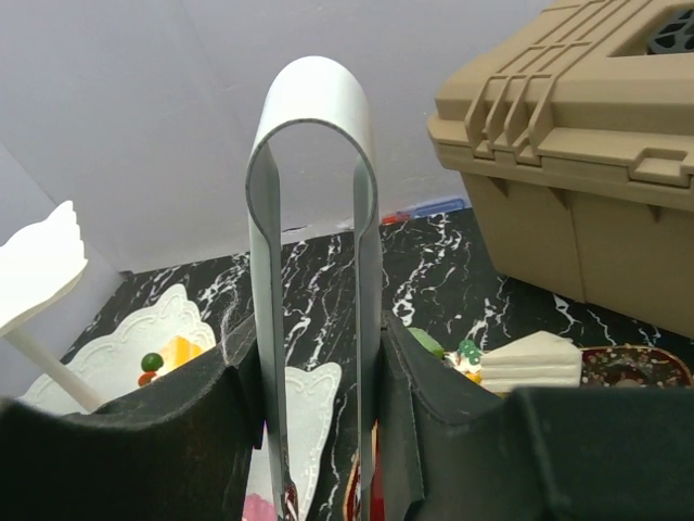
The camera is separated from the surface at 182,442 by 6.3 centimeters.
In camera coordinates, the surface at 217,461 has a depth of 7.9 centimeters.
The surface at 315,452 is at a depth of 40.3 centimeters.
